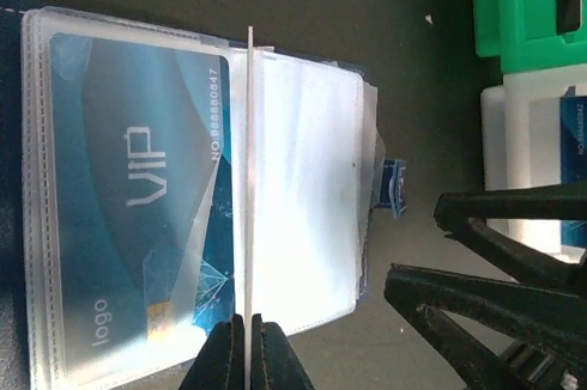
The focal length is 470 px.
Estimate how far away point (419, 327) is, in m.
0.171
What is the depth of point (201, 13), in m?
0.148
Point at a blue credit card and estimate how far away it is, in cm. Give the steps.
Pixel: (143, 176)
Edges: (138, 44), (151, 336)
Span in the image = sqrt((151 - 138)**2 + (336 - 44)**2) = 292 px
Real span ~ 7.7 cm
Depth = focal length * real span / span in the image = 470 * 7.7 / 292 = 12.4 cm
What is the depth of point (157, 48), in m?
0.125
